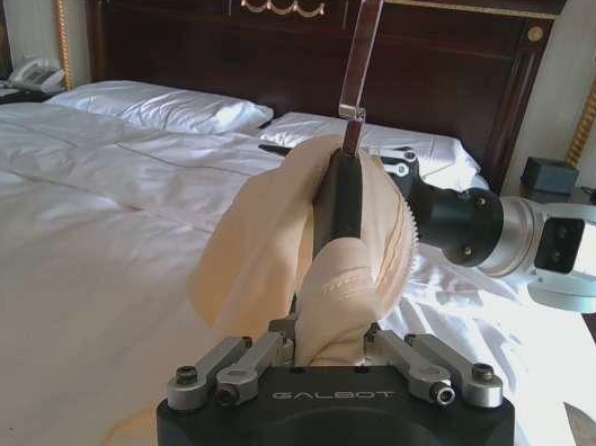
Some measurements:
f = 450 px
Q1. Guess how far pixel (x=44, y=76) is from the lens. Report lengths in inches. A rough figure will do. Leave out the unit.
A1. 80

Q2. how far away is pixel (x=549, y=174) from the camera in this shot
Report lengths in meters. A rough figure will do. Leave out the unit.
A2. 1.40

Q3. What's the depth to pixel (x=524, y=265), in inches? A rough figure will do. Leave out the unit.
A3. 14

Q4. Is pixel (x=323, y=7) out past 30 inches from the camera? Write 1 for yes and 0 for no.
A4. 1

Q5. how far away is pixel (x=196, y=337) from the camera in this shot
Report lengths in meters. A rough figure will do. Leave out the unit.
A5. 0.60

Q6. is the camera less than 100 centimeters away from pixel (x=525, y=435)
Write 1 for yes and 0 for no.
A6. 1

